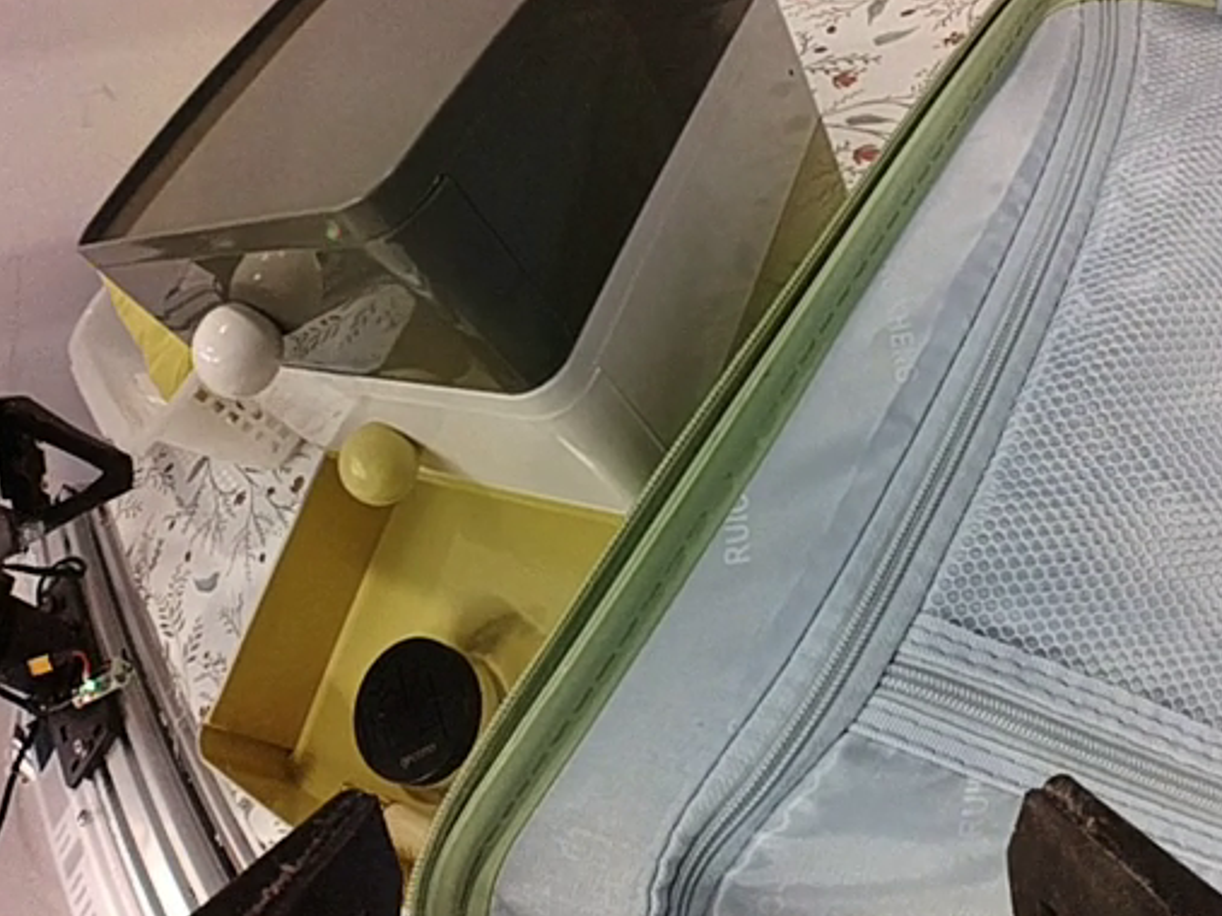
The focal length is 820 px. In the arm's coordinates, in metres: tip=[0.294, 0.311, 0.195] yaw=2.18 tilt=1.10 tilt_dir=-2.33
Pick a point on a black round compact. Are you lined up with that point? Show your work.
Black round compact: at (418, 712)
Going straight down, the gripper lands at: (872, 875)
Offset right in the picture ~ -0.183 m
Offset up in the picture ~ 0.072 m
Picture right, in the arm's axes = (cos(yaw), sin(yaw)) = (cos(2.18), sin(2.18)) = (-0.572, 0.820)
Picture up, in the arm's axes = (-sin(yaw), cos(yaw)) = (-0.820, -0.572)
Move = offset right * picture right + offset up * picture up = -0.183 * (-0.572, 0.820) + 0.072 * (-0.820, -0.572) = (0.046, -0.191) m
New position = tip + move = (0.294, 0.311) + (0.046, -0.191) = (0.340, 0.120) m
Distance to move = sqrt(0.046**2 + (-0.191)**2) = 0.196 m
Lined up (within 0.02 m)? 0.196 >= 0.02, so no
